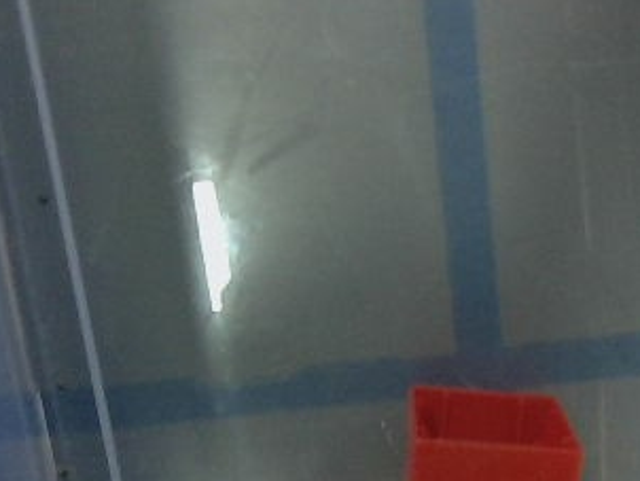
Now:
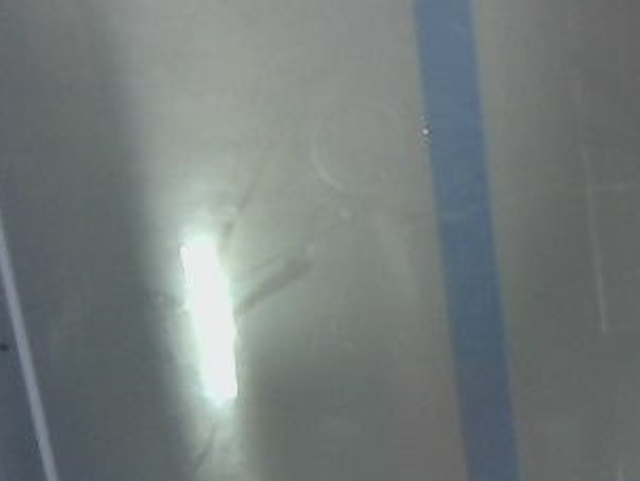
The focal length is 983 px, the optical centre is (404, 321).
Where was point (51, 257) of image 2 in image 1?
[88, 118]
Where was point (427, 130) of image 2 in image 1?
[424, 7]
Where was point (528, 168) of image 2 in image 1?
[515, 44]
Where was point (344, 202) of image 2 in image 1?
[349, 72]
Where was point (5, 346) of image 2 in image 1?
[45, 199]
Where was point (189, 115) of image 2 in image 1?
out of view
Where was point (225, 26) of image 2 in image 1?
out of view
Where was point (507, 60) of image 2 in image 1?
out of view
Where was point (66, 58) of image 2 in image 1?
out of view
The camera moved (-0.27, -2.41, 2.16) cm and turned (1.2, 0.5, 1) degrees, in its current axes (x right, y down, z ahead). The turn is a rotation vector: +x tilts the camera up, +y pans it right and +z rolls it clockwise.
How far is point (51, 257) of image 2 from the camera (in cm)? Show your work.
In image 1: (88, 118)
Lens distortion: small
Corrected for the turn = (88, 118) rotated by (-1.2, -0.5, -1) degrees = (76, 144)
Parallax in y = 144 - 257 = -113 px
Pixels from centre = 144 - 321 = -177 px
Depth = (focal length * move down - pixels from centre * move ahead) / parallax = (983 * (-2.41) - (-177) * 2.16) / (-113) = (-2369.03 - (-382.32)) / (-113) = -1986.71 / (-113) = 17.6 cm
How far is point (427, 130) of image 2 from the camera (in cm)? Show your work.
In image 1: (424, 7)
Lens distortion: small
Corrected for the turn = (424, 7) rotated by (-1.2, -0.5, -1) degrees = (410, 29)
Parallax in y = 29 - 130 = -101 px
Pixels from centre = 29 - 321 = -292 px
Depth = (focal length * move down - pixels from centre * move ahead) / parallax = (983 * (-2.41) - (-292) * 2.16) / (-101) = (-2369.03 - (-630.72)) / (-101) = -1738.31 / (-101) = 17.2 cm
